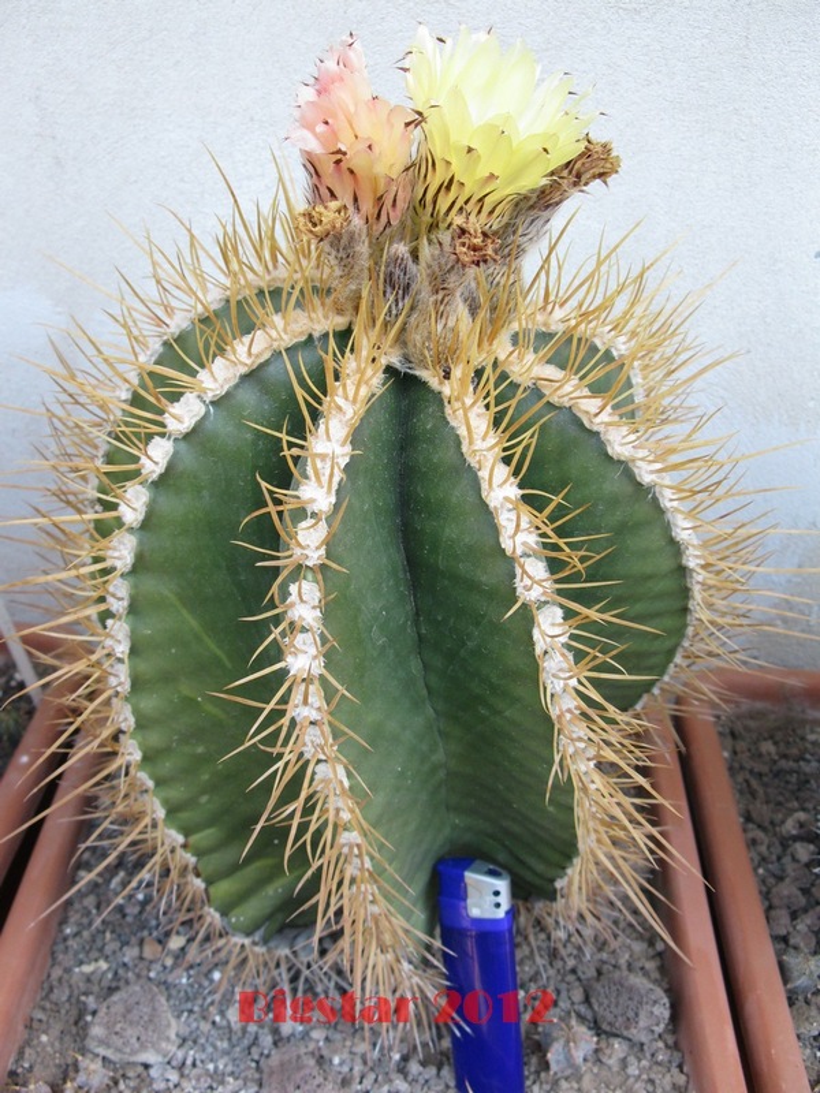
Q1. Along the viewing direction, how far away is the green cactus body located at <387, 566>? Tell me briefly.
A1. That's 54.0cm.

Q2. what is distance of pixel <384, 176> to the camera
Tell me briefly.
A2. It's 50.2cm away.

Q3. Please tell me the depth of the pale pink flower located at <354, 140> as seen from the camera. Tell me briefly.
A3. 49.3cm or so.

